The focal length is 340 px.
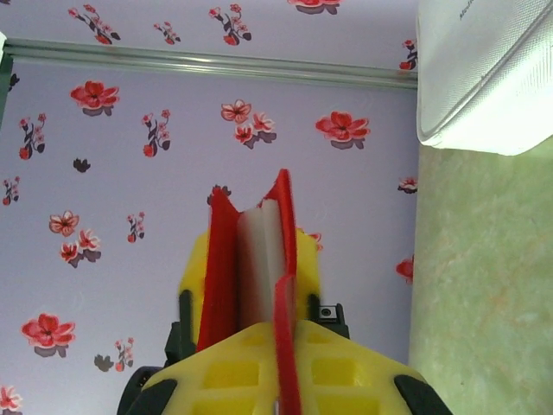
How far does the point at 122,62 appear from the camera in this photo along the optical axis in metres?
0.786

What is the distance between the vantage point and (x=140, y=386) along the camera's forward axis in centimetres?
23.5

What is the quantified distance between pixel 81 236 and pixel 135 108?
1.026ft

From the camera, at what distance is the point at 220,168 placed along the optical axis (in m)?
0.748

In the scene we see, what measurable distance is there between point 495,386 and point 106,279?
2.298ft

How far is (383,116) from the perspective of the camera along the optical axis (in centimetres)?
74.6

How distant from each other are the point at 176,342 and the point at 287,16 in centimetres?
61.2

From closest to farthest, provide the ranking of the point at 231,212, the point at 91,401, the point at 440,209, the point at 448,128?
1. the point at 231,212
2. the point at 448,128
3. the point at 440,209
4. the point at 91,401

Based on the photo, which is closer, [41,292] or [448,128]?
[448,128]

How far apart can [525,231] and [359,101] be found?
1.688ft

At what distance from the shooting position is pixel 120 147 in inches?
29.96

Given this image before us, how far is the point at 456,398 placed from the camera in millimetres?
406

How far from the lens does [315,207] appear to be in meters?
0.727

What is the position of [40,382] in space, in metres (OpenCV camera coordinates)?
(-0.495, 0.362, 0.691)

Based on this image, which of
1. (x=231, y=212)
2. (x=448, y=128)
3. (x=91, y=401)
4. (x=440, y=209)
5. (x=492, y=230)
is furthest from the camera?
(x=91, y=401)

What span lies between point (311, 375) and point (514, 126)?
0.314m

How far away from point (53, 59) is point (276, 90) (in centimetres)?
54.7

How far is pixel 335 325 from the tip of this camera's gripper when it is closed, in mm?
111

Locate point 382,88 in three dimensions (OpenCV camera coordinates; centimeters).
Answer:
(23.3, -26.9, 75.4)

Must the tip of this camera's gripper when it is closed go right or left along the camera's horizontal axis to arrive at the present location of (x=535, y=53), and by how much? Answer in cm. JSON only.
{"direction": "right", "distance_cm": 15.9}

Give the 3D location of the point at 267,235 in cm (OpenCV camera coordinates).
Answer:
(-0.3, 0.8, 10.0)

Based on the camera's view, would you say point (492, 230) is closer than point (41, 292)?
Yes

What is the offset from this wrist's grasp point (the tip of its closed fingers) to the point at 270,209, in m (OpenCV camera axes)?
(-0.004, -0.036, 0.011)

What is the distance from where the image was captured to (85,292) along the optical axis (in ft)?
2.340

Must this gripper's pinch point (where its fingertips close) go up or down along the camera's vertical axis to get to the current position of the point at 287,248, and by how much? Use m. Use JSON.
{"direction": "up", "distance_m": 0.025}

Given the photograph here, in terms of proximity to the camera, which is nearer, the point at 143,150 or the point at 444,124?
the point at 444,124

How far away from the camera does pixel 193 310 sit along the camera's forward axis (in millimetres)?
144
